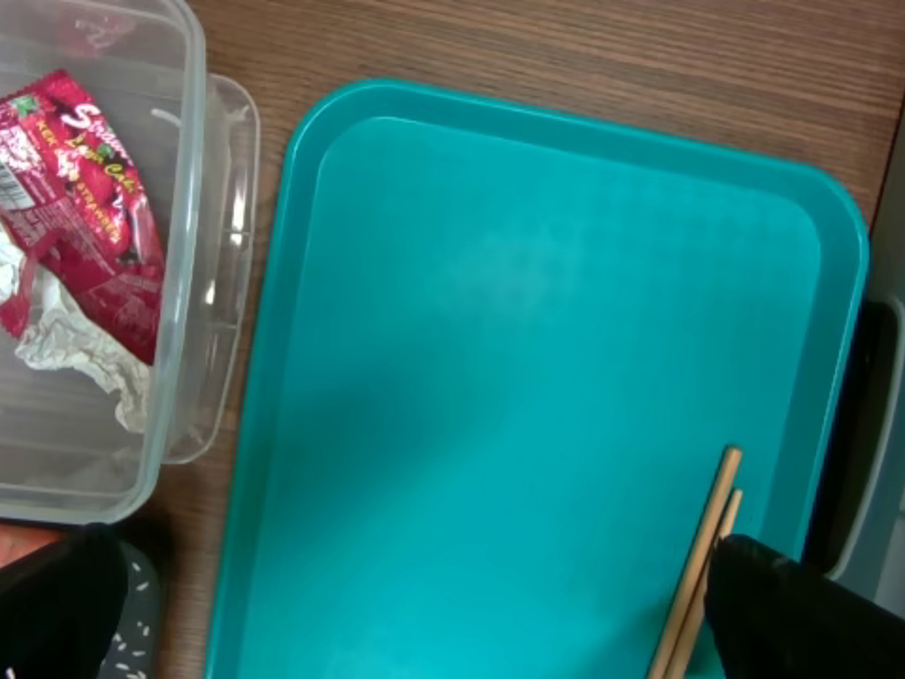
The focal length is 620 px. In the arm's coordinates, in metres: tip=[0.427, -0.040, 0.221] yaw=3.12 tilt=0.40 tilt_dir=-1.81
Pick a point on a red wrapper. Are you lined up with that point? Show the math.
Red wrapper: at (42, 149)
Going straight down, the gripper lands at: (375, 378)
Error right in the image ≈ -0.150 m
Error up in the image ≈ 0.106 m
Image right, in the arm's axes = (cos(yaw), sin(yaw)) = (cos(3.12), sin(3.12)) = (-1.000, 0.022)
Image up, in the arm's axes = (-sin(yaw), cos(yaw)) = (-0.022, -1.000)
Move = error right × image right + error up × image up = -0.150 × (-1.000, 0.022) + 0.106 × (-0.022, -1.000) = (0.148, -0.109) m
Goal = tip + move = (0.427, -0.040) + (0.148, -0.109) = (0.575, -0.149) m
Distance to move = √(0.148² + (-0.109)²) = 0.184 m
Lined up (within 0.02 m)? 0.184 ≥ 0.02, so no
